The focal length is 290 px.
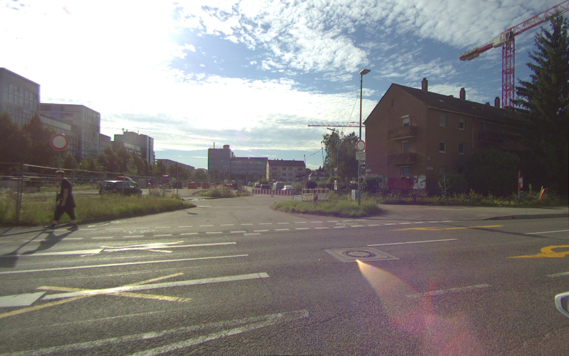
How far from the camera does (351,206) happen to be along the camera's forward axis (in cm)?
1510

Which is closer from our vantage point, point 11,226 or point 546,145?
point 11,226

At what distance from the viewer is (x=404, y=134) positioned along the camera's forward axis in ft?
106

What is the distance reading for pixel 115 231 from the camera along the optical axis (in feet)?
28.9

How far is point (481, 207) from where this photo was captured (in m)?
16.3

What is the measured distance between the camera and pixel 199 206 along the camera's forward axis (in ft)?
61.9

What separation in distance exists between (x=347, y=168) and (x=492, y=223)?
4856 centimetres

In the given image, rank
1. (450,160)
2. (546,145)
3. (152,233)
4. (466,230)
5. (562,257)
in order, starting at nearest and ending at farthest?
(562,257)
(152,233)
(466,230)
(546,145)
(450,160)

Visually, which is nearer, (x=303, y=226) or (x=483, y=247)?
(x=483, y=247)

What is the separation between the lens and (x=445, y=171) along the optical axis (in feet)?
107

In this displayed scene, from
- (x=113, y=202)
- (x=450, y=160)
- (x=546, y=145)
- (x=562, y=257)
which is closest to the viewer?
(x=562, y=257)

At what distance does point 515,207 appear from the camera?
53.7ft

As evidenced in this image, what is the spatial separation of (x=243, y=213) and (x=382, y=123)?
1060 inches

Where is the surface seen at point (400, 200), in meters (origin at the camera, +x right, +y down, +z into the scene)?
(8.72, 1.49, 22.43)

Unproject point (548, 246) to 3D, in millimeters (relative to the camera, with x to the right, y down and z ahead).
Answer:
(6289, 1535, 7017)

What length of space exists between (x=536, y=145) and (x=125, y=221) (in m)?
36.5

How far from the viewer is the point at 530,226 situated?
33.9 ft

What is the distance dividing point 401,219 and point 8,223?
1385cm

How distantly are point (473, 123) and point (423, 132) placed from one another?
8815mm

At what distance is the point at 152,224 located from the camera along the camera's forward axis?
406 inches

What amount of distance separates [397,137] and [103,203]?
30497mm

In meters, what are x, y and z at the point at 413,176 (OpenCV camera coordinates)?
(13.99, -0.38, 32.20)

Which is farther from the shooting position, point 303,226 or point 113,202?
point 113,202
